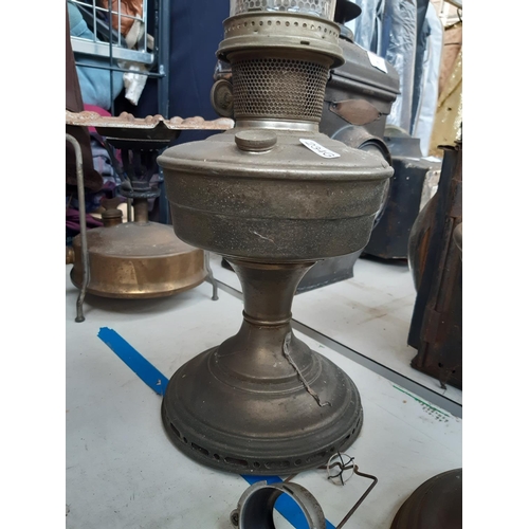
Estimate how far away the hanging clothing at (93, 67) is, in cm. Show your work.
Endpoints: (71, 2), (92, 105)
Physical size ≈ 17.4 cm
Size in pixels = sqrt((92 - 71)^2 + (105 - 2)^2) = 105 px
Focal length ≈ 510 px
Distance = focal length * physical size / size in pixels = 510 * 17.4 / 105 = 84.5 cm
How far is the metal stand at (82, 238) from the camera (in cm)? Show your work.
Endpoints: (74, 136), (83, 321)
Physical size ≈ 19.4 cm
Size in pixels = sqrt((83 - 74)^2 + (321 - 136)^2) = 185 px
Distance = focal length * physical size / size in pixels = 510 * 19.4 / 185 = 53.5 cm
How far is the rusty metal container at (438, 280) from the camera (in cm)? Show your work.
Endpoints: (444, 146), (443, 387)
Physical size ≈ 21.5 cm
Size in pixels = sqrt((444 - 443)^2 + (387 - 146)^2) = 241 px
Distance = focal length * physical size / size in pixels = 510 * 21.5 / 241 = 45.5 cm
